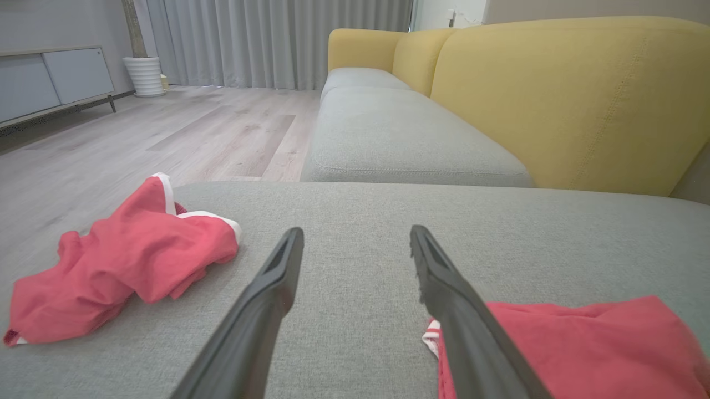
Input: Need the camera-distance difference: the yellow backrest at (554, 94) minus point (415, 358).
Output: Subtracting the depth of point (415, 358) from that of the yellow backrest at (554, 94) gives 0.447m.
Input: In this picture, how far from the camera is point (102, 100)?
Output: As far as I can tell, point (102, 100) is 2.313m from the camera.
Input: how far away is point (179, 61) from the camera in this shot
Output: The scene depth at point (179, 61) is 3.301m.
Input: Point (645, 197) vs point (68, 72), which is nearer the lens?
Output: Between point (68, 72) and point (645, 197), the nearer to the camera turns out to be point (645, 197).
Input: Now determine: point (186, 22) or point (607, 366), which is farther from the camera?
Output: Depth comparison of point (186, 22) and point (607, 366): the farther is point (186, 22).
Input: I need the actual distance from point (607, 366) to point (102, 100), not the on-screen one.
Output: A string stretched from point (607, 366) to point (102, 100) would measure 3.421m.
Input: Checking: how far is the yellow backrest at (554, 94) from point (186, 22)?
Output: The yellow backrest at (554, 94) and point (186, 22) sit about 4.005m from each other.
